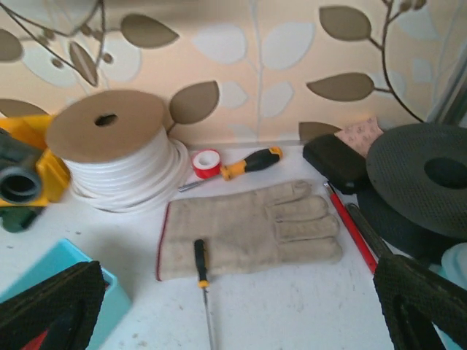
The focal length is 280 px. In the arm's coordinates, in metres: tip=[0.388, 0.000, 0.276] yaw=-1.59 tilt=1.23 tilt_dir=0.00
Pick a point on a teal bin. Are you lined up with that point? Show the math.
Teal bin: at (66, 254)
Spot straight below the gripper: below the picture
Gap right in the picture: about -0.238 m
Gap up in the picture: about 0.130 m
Picture right, in the arm's axes = (cos(yaw), sin(yaw)) = (cos(-1.59), sin(-1.59)) = (-0.019, -1.000)
Picture up, in the arm's axes = (-sin(yaw), cos(yaw)) = (1.000, -0.019)
Move = gap right * picture right + gap up * picture up = -0.238 * (-0.019, -1.000) + 0.130 * (1.000, -0.019) = (0.135, 0.236) m
Target = tip + move = (0.388, 0.000) + (0.135, 0.236) = (0.523, 0.236) m
Distance to move = sqrt(0.135^2 + 0.236^2) = 0.272 m
Lined up (within 0.02 m)? 0.272 >= 0.02, so no
